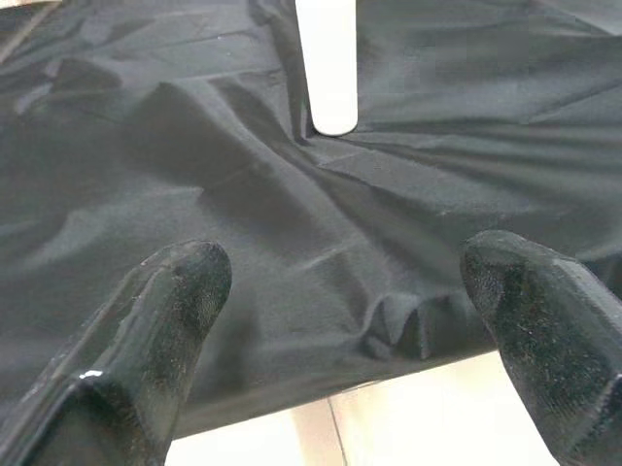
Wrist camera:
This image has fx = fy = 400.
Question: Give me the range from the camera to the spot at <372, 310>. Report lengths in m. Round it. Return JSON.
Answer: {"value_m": 0.15}

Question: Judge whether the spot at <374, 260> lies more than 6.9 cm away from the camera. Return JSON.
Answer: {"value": true}

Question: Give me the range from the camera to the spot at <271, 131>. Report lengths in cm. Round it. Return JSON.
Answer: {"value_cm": 20}

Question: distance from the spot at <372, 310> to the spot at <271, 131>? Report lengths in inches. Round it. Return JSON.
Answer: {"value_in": 4}

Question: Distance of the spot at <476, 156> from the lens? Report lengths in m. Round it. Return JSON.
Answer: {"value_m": 0.18}

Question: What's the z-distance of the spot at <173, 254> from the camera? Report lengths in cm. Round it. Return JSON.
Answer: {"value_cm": 8}

